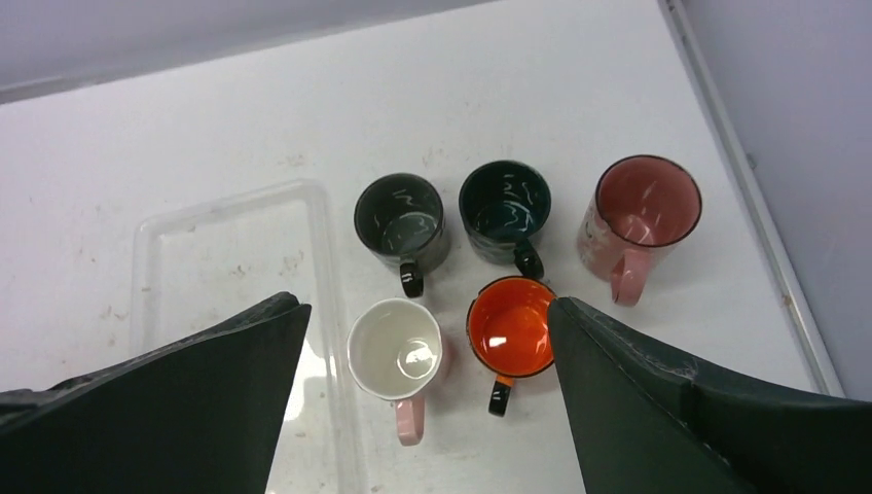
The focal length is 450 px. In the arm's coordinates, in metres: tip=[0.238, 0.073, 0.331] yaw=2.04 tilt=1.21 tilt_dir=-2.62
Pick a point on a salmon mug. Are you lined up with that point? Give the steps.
Salmon mug: pixel (398, 355)
Going straight down, the gripper lands at: (476, 370)
Offset right in the image ~ -0.073 m
Offset up in the image ~ 0.012 m
Image right, in the arm's axes = (cos(yaw), sin(yaw)) = (cos(2.04), sin(2.04)) = (-0.452, 0.892)
Image up, in the arm's axes = (-sin(yaw), cos(yaw)) = (-0.892, -0.452)
Move = offset right * image right + offset up * image up = -0.073 * (-0.452, 0.892) + 0.012 * (-0.892, -0.452) = (0.022, -0.071) m
New position = tip + move = (0.238, 0.073) + (0.022, -0.071) = (0.260, 0.002) m
Distance to move = sqrt(0.022**2 + (-0.071)**2) = 0.074 m
Lined up (within 0.02 m)? 0.074 >= 0.02, so no
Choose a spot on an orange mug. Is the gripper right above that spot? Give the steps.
Orange mug: pixel (507, 316)
Going straight down, the gripper lands at: (476, 370)
Offset right in the image ~ 0.035 m
Offset up in the image ~ 0.055 m
Image right, in the arm's axes = (cos(yaw), sin(yaw)) = (cos(2.04), sin(2.04)) = (-0.452, 0.892)
Image up, in the arm's axes = (-sin(yaw), cos(yaw)) = (-0.892, -0.452)
Move = offset right * image right + offset up * image up = 0.035 * (-0.452, 0.892) + 0.055 * (-0.892, -0.452) = (-0.065, 0.006) m
New position = tip + move = (0.238, 0.073) + (-0.065, 0.006) = (0.173, 0.079) m
Distance to move = sqrt((-0.065)**2 + 0.006**2) = 0.065 m
Lined up (within 0.02 m)? 0.065 >= 0.02, so no
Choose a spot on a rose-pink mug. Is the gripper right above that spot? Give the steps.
Rose-pink mug: pixel (643, 213)
Going straight down, the gripper lands at: (476, 370)
Offset right in the image ~ 0.180 m
Offset up in the image ~ 0.153 m
Image right, in the arm's axes = (cos(yaw), sin(yaw)) = (cos(2.04), sin(2.04)) = (-0.452, 0.892)
Image up, in the arm's axes = (-sin(yaw), cos(yaw)) = (-0.892, -0.452)
Move = offset right * image right + offset up * image up = 0.180 * (-0.452, 0.892) + 0.153 * (-0.892, -0.452) = (-0.218, 0.091) m
New position = tip + move = (0.238, 0.073) + (-0.218, 0.091) = (0.020, 0.164) m
Distance to move = sqrt((-0.218)**2 + 0.091**2) = 0.236 m
Lined up (within 0.02 m)? 0.236 >= 0.02, so no
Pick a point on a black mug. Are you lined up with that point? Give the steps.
Black mug: pixel (398, 210)
Going straight down, the gripper lands at: (476, 370)
Offset right in the image ~ -0.082 m
Offset up in the image ~ 0.176 m
Image right, in the arm's axes = (cos(yaw), sin(yaw)) = (cos(2.04), sin(2.04)) = (-0.452, 0.892)
Image up, in the arm's axes = (-sin(yaw), cos(yaw)) = (-0.892, -0.452)
Move = offset right * image right + offset up * image up = -0.082 * (-0.452, 0.892) + 0.176 * (-0.892, -0.452) = (-0.120, -0.153) m
New position = tip + move = (0.238, 0.073) + (-0.120, -0.153) = (0.118, -0.080) m
Distance to move = sqrt((-0.120)**2 + (-0.153)**2) = 0.194 m
Lined up (within 0.02 m)? 0.194 >= 0.02, so no
